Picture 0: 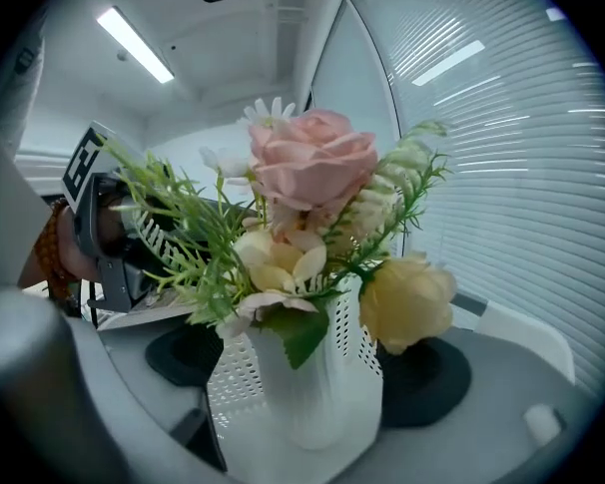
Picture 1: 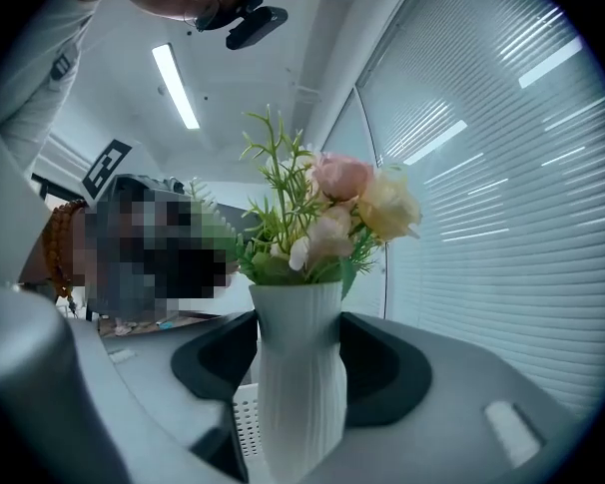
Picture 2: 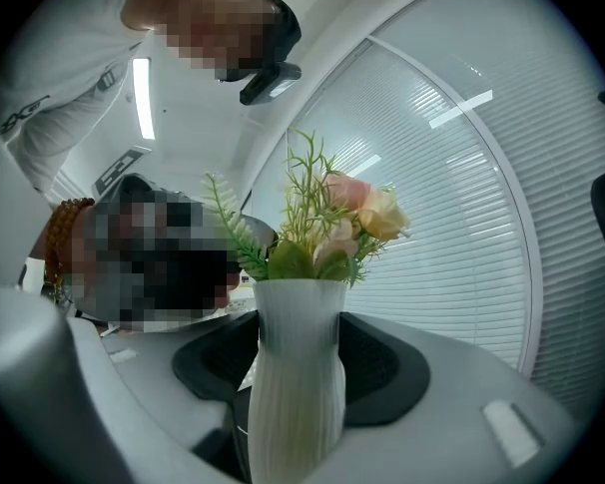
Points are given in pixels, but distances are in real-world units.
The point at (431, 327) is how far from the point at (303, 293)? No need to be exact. 0.6 m.
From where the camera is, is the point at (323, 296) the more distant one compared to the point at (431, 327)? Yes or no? No.
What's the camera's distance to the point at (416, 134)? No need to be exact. 0.4 m.
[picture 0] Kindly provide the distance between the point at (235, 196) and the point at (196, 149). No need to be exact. 1.2 m.
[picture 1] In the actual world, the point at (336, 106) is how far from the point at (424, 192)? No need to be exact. 1.3 m.
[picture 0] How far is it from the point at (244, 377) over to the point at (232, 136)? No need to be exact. 3.1 m.
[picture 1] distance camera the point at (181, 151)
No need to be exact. 2.6 m.
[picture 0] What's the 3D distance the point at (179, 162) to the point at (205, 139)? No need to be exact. 0.7 m.
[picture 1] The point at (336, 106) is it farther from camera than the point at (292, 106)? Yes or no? No.
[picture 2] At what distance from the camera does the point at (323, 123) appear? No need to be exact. 0.9 m.
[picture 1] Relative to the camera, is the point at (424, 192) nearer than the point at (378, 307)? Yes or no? Yes.
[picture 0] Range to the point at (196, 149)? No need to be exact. 2.1 m.
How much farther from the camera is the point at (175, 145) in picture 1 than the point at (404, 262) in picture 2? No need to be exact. 1.9 m.
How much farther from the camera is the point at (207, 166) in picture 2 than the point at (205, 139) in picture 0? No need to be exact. 0.8 m.
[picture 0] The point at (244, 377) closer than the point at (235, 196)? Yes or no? Yes.
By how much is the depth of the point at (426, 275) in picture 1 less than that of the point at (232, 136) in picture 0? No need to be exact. 1.7 m.
